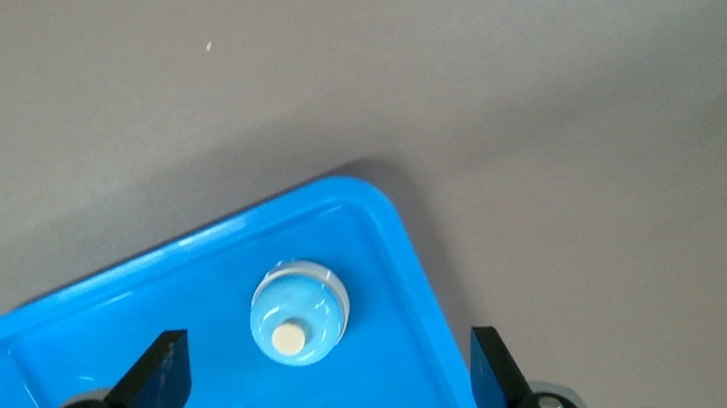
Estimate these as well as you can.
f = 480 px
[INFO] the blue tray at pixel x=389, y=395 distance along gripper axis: 15.4 centimeters
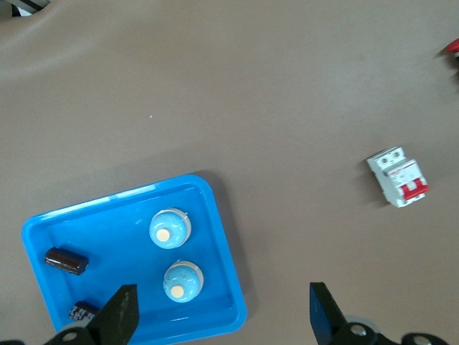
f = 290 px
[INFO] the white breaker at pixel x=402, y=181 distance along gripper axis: 21.5 centimeters
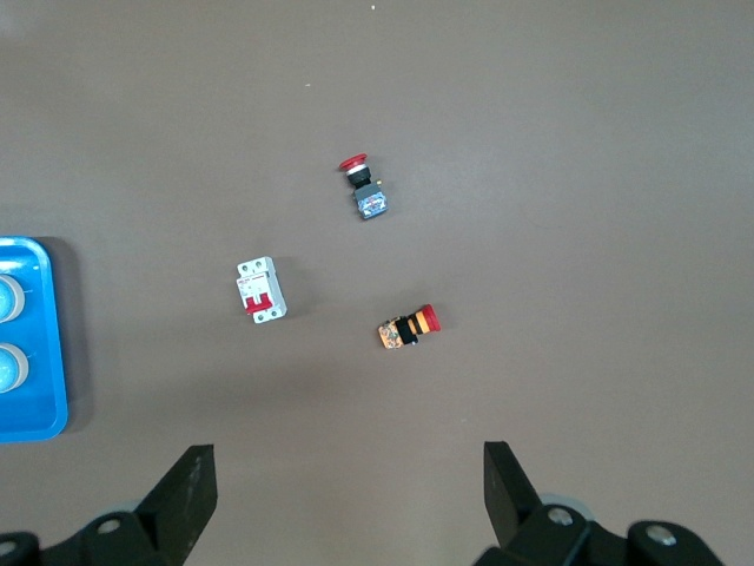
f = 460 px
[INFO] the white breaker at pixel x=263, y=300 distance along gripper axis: 38.0 centimeters
